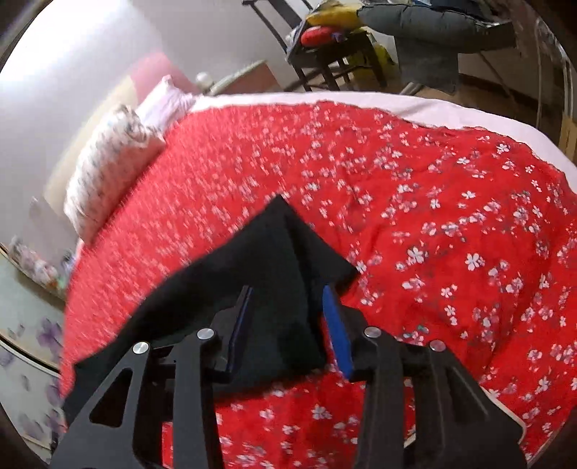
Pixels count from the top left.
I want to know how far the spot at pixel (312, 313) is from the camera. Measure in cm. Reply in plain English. The spot at pixel (312, 313) is at a depth of 15.7 cm.
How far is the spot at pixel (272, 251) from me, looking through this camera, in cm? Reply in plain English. Relative to the camera, the spot at pixel (272, 251) sits at a depth of 20.0 cm.
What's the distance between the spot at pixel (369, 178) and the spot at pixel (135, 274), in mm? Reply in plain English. The straight-line distance between the spot at pixel (369, 178) and the spot at pixel (135, 274) is 431 mm.
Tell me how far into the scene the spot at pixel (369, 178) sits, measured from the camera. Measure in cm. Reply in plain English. The estimated depth of the spot at pixel (369, 178) from the camera is 20.3 cm.
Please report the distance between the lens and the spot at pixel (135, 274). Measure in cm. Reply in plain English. From the lens, the spot at pixel (135, 274) is about 35.7 cm away.
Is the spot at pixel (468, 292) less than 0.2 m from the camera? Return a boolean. True
